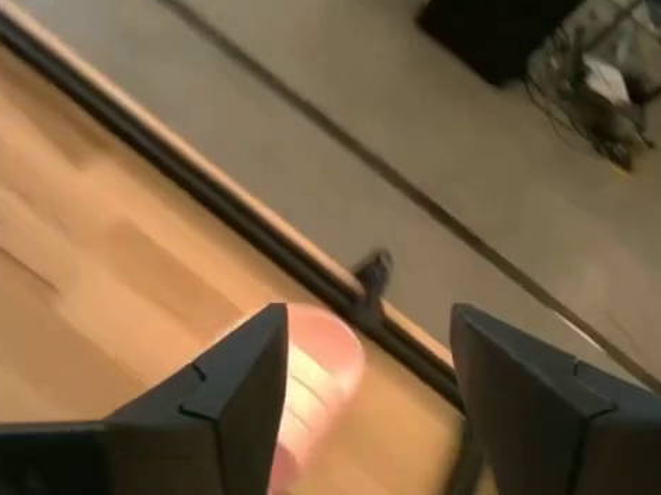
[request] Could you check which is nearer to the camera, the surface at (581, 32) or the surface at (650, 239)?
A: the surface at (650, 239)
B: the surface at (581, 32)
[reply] A: the surface at (650, 239)
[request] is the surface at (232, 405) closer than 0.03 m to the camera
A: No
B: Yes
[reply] A: No
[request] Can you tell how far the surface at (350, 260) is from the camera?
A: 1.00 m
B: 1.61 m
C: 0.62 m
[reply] B: 1.61 m
